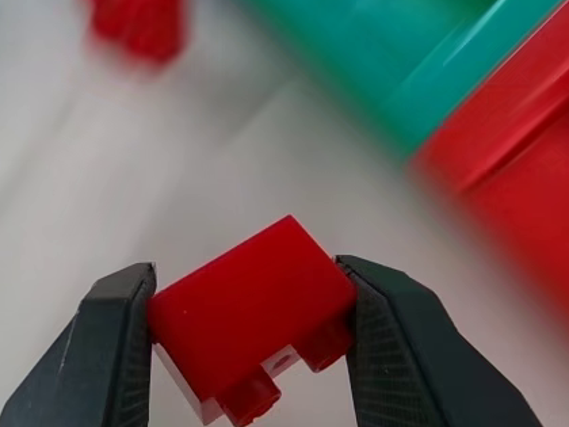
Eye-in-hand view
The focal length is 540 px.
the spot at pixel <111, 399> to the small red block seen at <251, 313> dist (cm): 3.0
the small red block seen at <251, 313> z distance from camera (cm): 8.6
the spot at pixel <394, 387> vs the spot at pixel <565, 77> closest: spot at pixel <394, 387>
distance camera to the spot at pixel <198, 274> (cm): 8.9
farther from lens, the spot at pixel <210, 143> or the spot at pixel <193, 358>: spot at pixel <210, 143>
